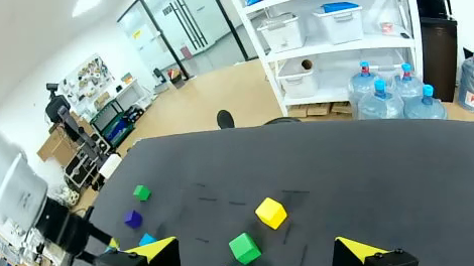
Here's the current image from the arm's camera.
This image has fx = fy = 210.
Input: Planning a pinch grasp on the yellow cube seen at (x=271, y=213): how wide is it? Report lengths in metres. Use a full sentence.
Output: From the image, the width of the yellow cube seen at (x=271, y=213) is estimated at 0.042 m.
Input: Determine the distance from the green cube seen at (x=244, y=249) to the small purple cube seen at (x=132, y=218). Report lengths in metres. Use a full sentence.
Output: In the real scene, the green cube seen at (x=244, y=249) and the small purple cube seen at (x=132, y=218) are separated by 0.316 m, point to point.
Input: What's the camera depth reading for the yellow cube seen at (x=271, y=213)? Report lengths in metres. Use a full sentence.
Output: From where the picture was taken, the yellow cube seen at (x=271, y=213) is about 0.298 m away.
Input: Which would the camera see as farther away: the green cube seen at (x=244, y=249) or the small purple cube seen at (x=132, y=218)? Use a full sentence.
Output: Out of the green cube seen at (x=244, y=249) and the small purple cube seen at (x=132, y=218), the one further from the camera is the small purple cube.
